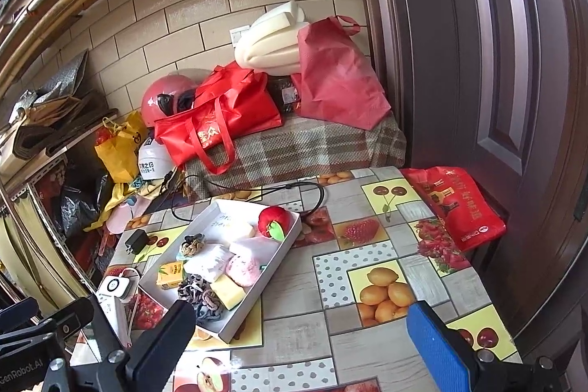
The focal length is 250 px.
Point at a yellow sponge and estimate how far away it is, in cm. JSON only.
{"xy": [227, 290], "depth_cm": 42.3}
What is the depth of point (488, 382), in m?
0.051
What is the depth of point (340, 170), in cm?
78.6
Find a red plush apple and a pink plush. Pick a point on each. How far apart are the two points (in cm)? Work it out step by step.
Red plush apple: pixel (275, 220), depth ~ 51.0 cm
Pink plush: pixel (243, 270), depth ~ 43.7 cm
Gap across the image ~ 10.3 cm
Depth gap = 51.0 - 43.7 = 7.3 cm
Straight-line distance = sqrt(gap across the image**2 + depth gap**2) = sqrt(10.3**2 + 7.3**2) = 12.6 cm
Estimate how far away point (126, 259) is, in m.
0.580
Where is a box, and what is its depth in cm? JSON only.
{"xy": [163, 297], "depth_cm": 45.9}
